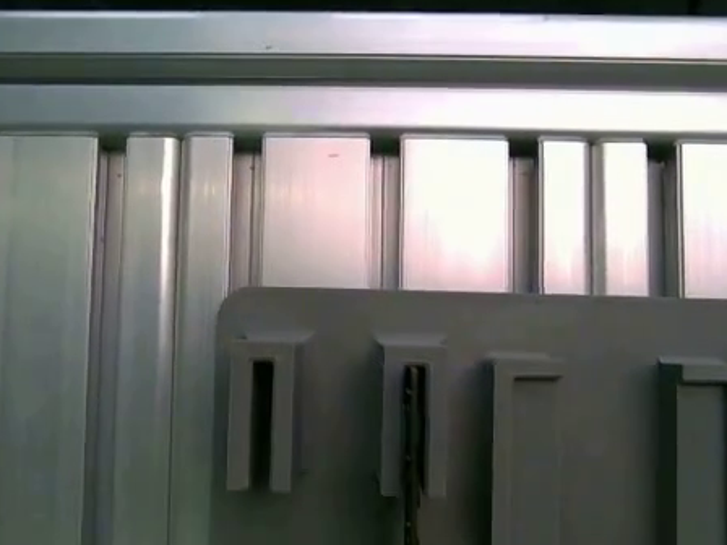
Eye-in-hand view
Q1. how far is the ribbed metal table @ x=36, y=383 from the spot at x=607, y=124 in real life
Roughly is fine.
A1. 7 in

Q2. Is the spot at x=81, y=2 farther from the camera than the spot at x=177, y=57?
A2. yes

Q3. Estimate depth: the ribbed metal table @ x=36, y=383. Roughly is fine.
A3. 7 in

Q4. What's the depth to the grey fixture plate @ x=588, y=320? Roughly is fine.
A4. 7 in

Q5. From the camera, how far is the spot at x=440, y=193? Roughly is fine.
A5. 7 in

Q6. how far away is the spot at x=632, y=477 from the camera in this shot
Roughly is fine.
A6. 7 in

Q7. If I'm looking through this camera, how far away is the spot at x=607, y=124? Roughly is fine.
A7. 7 in

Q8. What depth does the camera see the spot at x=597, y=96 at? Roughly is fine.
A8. 7 in

